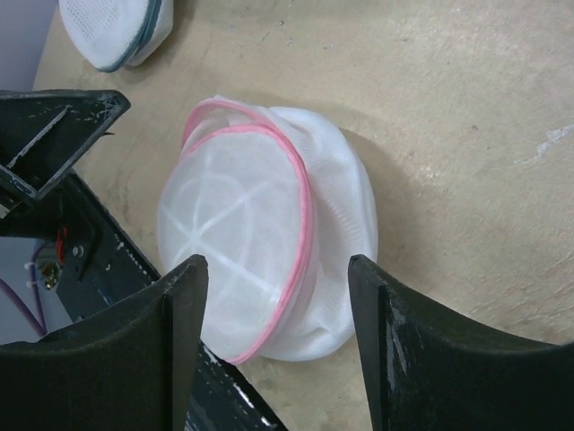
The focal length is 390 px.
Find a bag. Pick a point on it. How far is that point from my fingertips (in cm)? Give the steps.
Where the fingertips would meet: at (277, 261), depth ≈ 15.0 cm
Bag: at (267, 202), depth ≈ 22.5 cm
Ahead = object depth - fingertip depth = 22.5 - 15.0 = 7.5 cm
Right of the fingertips ≈ -0.7 cm
Down from the fingertips ≈ -2.6 cm
Total distance = √(ahead² + right² + down²) = √(7.5² + (-0.7)² + (-2.6)²) = 8.0 cm
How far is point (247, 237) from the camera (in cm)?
22.9
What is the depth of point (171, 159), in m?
0.37
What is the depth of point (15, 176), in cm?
22.8
